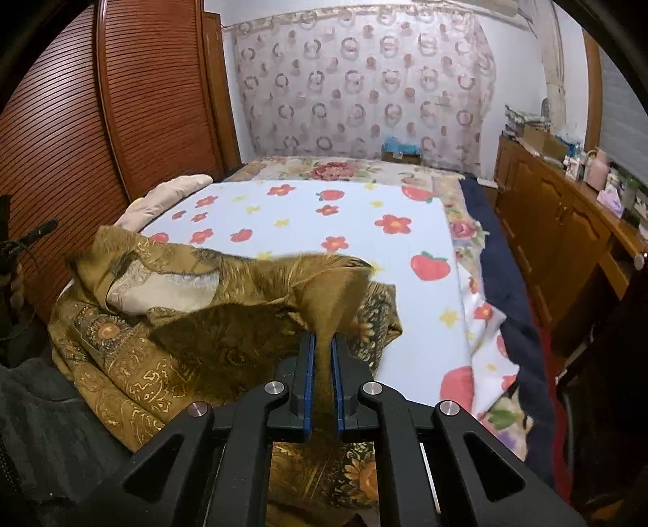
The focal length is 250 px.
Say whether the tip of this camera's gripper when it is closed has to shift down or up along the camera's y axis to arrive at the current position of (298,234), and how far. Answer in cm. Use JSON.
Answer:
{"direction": "up", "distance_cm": 9.2}

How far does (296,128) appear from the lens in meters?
1.929

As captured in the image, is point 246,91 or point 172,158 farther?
point 246,91

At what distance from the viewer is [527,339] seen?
1.421 feet

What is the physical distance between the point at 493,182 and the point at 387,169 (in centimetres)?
117.6

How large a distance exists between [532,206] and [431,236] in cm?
139.5

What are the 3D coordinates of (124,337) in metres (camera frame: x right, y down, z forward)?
(-0.217, 0.066, 0.201)

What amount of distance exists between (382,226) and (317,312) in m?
0.247

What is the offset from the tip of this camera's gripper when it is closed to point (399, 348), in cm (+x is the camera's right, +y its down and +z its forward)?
(5.9, 2.2, 6.0)

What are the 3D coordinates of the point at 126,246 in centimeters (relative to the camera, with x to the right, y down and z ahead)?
(-30.5, -4.6, 29.3)

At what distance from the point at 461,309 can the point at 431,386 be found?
3.44 inches

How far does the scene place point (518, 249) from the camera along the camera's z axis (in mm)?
1271

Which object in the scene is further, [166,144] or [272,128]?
[272,128]

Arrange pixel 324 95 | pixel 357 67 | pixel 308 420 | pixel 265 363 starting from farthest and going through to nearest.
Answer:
pixel 324 95 > pixel 357 67 > pixel 265 363 > pixel 308 420

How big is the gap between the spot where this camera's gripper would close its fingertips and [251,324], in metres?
0.043

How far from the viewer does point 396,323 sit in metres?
0.198

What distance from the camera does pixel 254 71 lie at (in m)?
1.592

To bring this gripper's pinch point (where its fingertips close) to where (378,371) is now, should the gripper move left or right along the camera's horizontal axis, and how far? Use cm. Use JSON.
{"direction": "right", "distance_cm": 4.0}

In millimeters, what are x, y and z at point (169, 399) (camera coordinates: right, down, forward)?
(-131, 104, 162)

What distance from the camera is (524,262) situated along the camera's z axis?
1.180m

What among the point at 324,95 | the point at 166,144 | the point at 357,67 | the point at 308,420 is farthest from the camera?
the point at 324,95

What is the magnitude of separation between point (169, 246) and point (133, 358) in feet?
0.617

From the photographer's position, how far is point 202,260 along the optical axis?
0.282m

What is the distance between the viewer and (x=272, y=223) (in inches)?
14.38

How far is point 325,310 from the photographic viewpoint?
11.8 cm

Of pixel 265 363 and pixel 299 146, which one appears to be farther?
pixel 299 146

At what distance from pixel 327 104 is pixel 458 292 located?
6.803 feet
